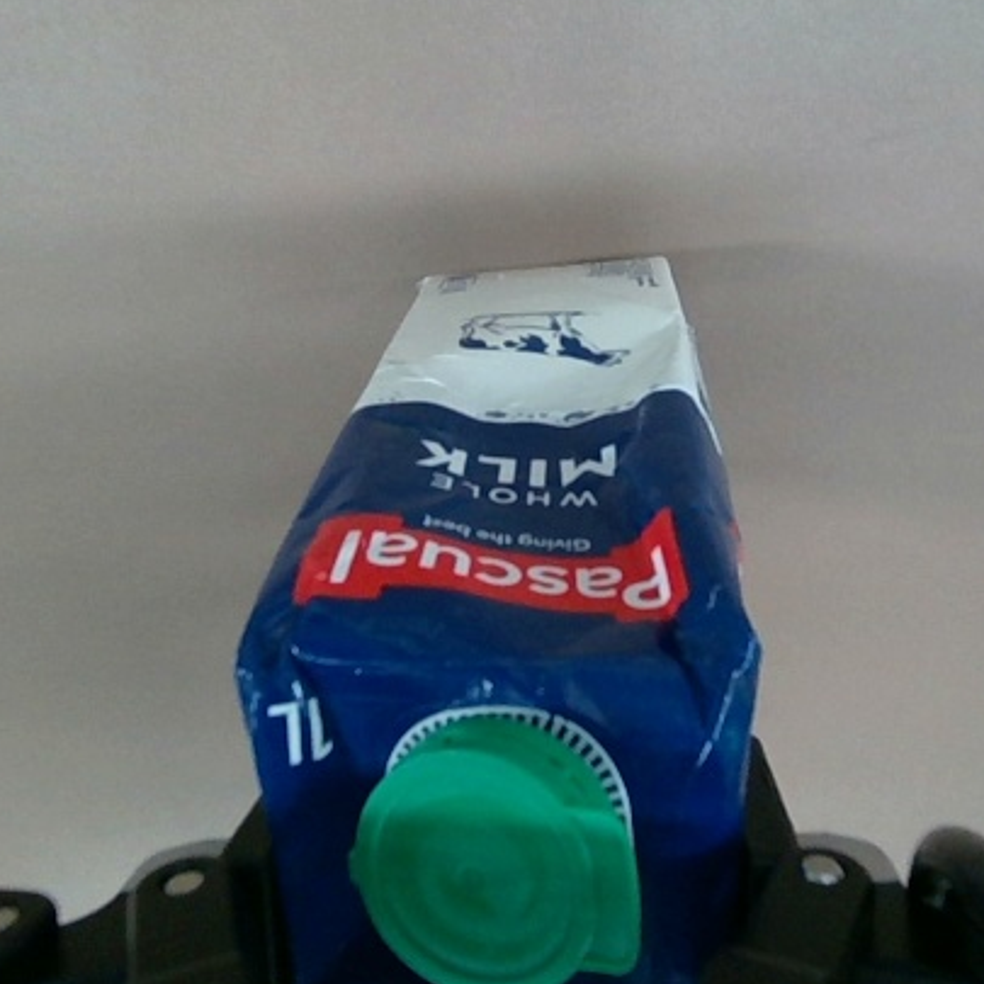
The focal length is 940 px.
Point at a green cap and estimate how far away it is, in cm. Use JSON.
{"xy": [496, 863], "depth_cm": 10.9}
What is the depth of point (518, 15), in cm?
30.0
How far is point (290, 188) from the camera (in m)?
0.326
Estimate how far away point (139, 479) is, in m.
0.375
